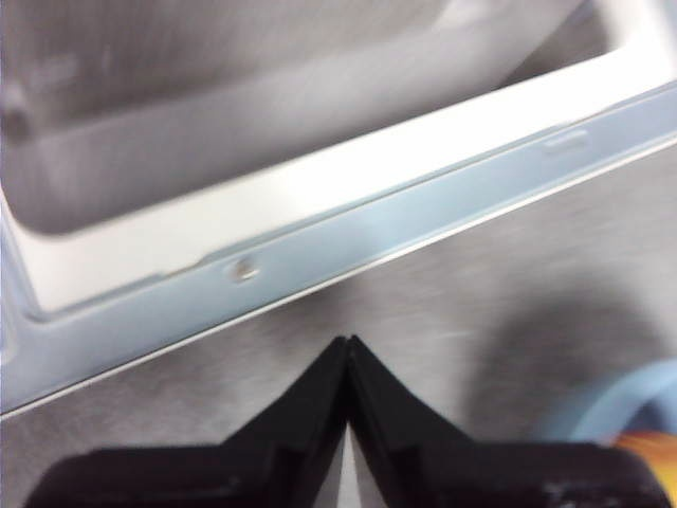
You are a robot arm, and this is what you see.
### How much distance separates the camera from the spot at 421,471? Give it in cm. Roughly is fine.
5 centimetres or so.

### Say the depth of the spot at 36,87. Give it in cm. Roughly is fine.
About 19 centimetres.

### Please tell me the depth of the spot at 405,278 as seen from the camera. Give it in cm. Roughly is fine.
I'd estimate 21 centimetres.

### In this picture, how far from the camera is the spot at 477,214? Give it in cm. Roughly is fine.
Somewhere near 17 centimetres.

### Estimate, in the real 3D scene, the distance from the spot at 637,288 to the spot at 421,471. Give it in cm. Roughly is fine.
Around 22 centimetres.

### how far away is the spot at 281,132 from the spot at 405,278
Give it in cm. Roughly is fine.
About 8 centimetres.

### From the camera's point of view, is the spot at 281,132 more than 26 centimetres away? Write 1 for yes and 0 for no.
0

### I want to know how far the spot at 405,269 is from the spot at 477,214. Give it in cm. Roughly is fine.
Roughly 5 centimetres.

